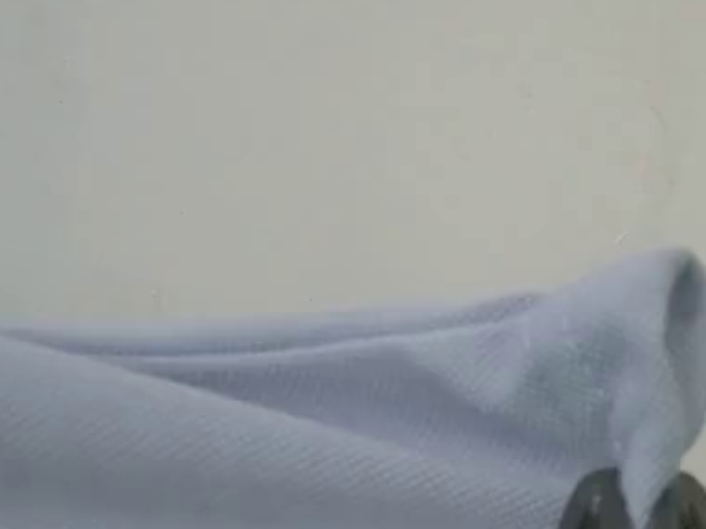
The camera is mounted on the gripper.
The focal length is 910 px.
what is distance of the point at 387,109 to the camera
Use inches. 15.3 in or so.
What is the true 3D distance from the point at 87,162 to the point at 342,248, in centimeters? My estimate is 11.2 cm.
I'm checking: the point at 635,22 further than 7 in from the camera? Yes.
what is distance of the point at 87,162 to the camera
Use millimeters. About 437 mm.
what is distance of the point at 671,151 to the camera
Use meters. 0.355 m.
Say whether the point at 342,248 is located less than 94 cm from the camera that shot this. Yes.
